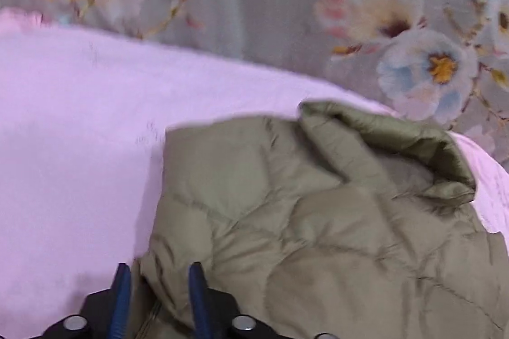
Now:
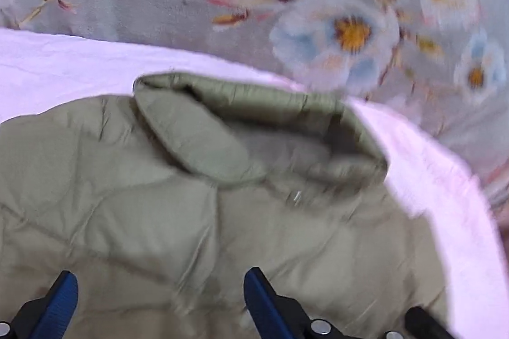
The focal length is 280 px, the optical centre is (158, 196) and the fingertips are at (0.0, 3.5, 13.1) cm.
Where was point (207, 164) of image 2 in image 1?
[368, 180]
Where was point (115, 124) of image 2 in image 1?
[285, 141]
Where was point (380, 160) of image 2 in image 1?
[472, 183]
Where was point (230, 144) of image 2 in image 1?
[377, 165]
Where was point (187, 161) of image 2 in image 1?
[351, 176]
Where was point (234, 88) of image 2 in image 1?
[373, 119]
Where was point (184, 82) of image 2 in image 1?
[337, 110]
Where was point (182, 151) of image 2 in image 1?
[348, 168]
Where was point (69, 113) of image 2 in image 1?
[240, 128]
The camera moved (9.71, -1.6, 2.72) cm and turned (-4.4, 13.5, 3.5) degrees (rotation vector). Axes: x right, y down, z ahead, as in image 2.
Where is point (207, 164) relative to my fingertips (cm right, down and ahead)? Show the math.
Match in image 1: (368, 180)
Lens distortion: too large to triangulate
Depth ~ 21.1 cm
Right of the camera = (x - centre x) * depth / focal length = (207 - 158) * 21.1 / 280 = 3.7 cm
Down from the camera = (y - centre y) * depth / focal length = (164 - 196) * 21.1 / 280 = -2.4 cm
From the fingertips = (right, down, depth) - fingertips = (3.7, -2.4, 21.1) - (0.0, 3.5, 13.1) = (3.7, -5.9, 8.0) cm
If I closed now, would that point be between the fingertips? no
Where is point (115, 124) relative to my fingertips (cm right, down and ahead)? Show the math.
Match in image 1: (285, 141)
Lens distortion: too large to triangulate
Depth ~ 24.3 cm
Right of the camera ~ -3.9 cm
Down from the camera ~ -6.5 cm
From the fingertips = (right, down, depth) - fingertips = (-3.9, -6.5, 24.3) - (0.0, 3.5, 13.1) = (-3.9, -10.0, 11.2) cm
If I closed now, would that point be between the fingertips? no
